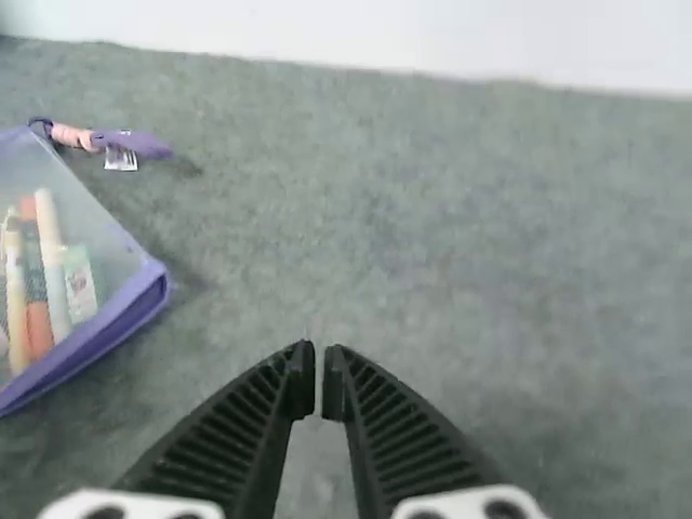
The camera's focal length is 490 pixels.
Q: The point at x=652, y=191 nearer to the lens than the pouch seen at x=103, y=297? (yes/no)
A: No
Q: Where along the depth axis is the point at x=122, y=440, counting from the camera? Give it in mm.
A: 249 mm
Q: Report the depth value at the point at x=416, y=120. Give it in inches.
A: 17.1 in
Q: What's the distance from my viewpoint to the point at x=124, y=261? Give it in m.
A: 0.320 m
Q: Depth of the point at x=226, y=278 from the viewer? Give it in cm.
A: 31.6 cm
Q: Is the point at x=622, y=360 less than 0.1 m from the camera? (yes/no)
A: No
